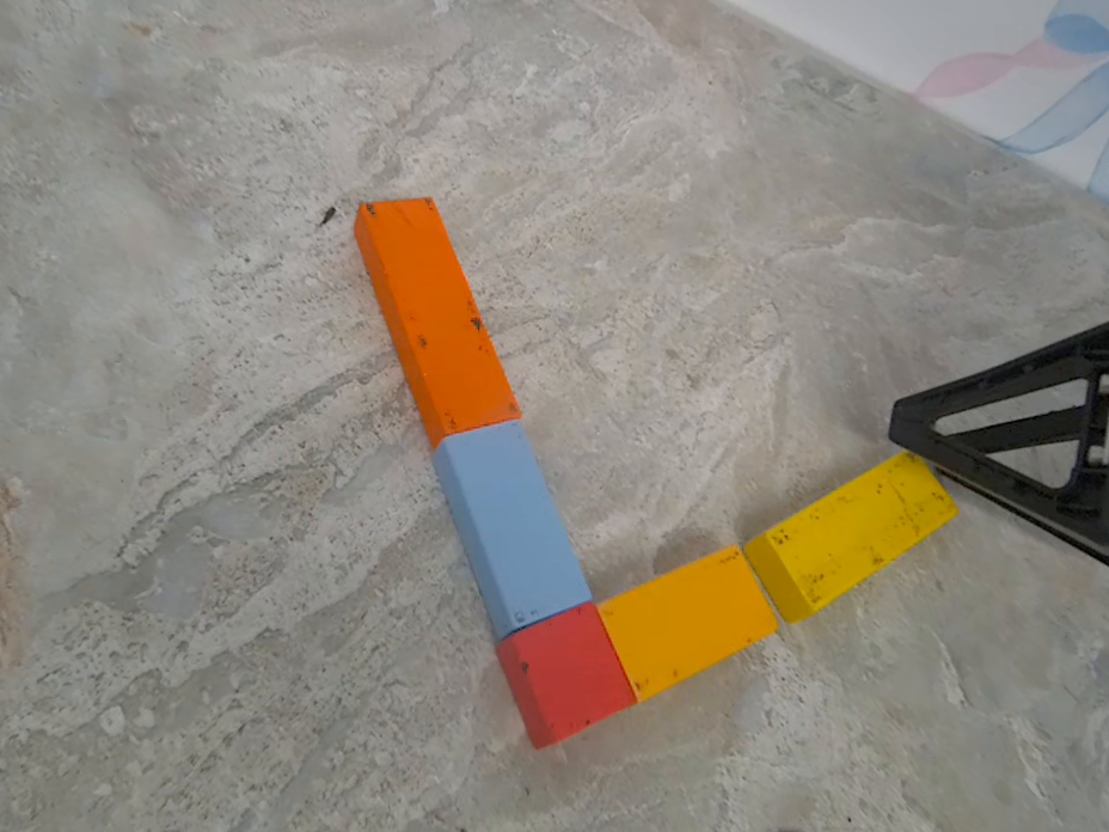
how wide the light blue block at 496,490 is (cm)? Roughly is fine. approximately 3 centimeters
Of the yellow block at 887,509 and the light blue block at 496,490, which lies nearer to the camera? the light blue block
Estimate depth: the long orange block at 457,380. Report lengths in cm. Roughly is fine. approximately 26 centimeters
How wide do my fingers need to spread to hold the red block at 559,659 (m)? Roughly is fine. approximately 0.03 meters
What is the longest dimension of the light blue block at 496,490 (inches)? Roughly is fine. approximately 2 inches
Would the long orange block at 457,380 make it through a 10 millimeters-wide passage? no
